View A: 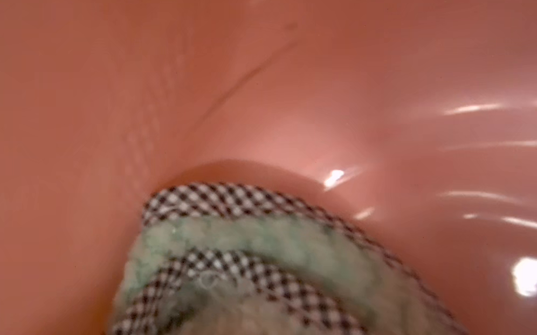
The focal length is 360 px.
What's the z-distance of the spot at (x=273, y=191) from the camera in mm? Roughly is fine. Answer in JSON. {"result_mm": 77}
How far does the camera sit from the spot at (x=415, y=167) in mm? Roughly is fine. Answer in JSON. {"result_mm": 87}
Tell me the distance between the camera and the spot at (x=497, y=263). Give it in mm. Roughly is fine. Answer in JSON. {"result_mm": 91}
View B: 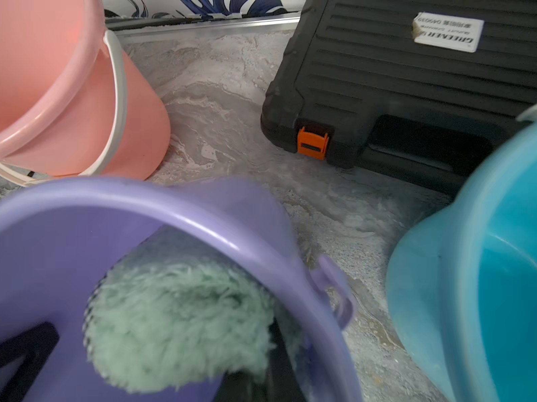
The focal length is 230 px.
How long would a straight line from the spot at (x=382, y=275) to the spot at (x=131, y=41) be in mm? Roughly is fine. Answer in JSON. {"result_mm": 605}
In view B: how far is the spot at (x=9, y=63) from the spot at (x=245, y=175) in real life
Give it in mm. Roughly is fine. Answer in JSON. {"result_mm": 322}
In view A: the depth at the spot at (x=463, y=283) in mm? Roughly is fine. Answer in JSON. {"result_mm": 91}
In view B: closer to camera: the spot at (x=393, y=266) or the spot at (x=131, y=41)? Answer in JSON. {"result": "spot at (x=393, y=266)"}
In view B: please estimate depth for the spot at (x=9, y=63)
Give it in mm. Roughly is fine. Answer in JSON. {"result_mm": 266}
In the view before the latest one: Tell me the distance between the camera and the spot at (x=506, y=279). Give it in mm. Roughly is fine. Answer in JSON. {"result_mm": 91}
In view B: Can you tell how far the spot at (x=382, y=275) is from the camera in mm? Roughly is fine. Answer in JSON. {"result_mm": 273}
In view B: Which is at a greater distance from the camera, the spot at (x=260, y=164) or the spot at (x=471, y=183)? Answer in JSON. {"result": "spot at (x=260, y=164)"}
